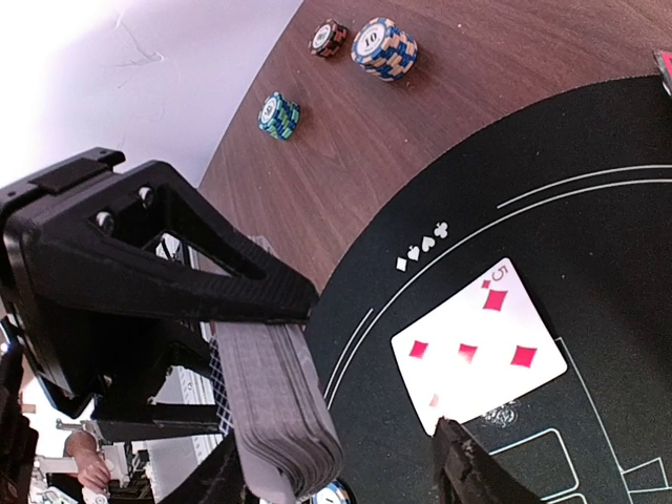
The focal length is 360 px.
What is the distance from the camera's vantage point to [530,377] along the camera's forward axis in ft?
0.454

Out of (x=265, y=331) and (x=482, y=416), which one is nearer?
(x=265, y=331)

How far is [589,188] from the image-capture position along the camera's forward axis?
0.430 feet

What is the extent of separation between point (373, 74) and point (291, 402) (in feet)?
0.771

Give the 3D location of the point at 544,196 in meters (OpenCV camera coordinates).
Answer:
(0.095, -0.025, 0.148)

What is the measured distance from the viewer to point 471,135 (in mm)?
182

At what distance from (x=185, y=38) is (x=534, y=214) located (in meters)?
0.481

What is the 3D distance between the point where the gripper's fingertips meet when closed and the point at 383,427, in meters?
0.121

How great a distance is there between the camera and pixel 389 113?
237 mm

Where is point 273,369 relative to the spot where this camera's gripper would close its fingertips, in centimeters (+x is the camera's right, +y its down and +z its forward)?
(-1.8, -2.6, -1.2)

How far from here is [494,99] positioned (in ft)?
0.577

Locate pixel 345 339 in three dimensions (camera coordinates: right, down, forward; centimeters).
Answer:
(0.3, 6.0, 23.3)

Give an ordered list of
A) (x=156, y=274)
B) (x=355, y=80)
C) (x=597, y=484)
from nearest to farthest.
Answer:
1. (x=156, y=274)
2. (x=597, y=484)
3. (x=355, y=80)

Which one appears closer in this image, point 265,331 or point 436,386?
point 265,331

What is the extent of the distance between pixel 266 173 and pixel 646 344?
1.139 ft

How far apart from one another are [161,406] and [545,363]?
0.160 m

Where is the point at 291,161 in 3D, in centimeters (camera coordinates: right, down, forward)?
(-4.7, -8.3, 32.6)

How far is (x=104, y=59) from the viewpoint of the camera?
14.91 inches

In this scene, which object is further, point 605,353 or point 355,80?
point 355,80

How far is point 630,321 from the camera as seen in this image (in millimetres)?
110

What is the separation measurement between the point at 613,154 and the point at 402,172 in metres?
0.128

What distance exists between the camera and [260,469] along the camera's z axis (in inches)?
2.60

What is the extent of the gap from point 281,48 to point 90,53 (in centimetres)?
28.1

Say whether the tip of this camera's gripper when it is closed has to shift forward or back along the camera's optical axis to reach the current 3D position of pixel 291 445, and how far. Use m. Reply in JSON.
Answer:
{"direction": "back", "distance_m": 0.025}

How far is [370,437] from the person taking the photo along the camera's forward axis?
0.667 feet

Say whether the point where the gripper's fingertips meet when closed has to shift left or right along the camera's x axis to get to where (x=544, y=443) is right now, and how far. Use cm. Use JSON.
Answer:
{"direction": "right", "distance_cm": 9.0}

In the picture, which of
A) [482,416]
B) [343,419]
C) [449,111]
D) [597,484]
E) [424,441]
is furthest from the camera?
[343,419]
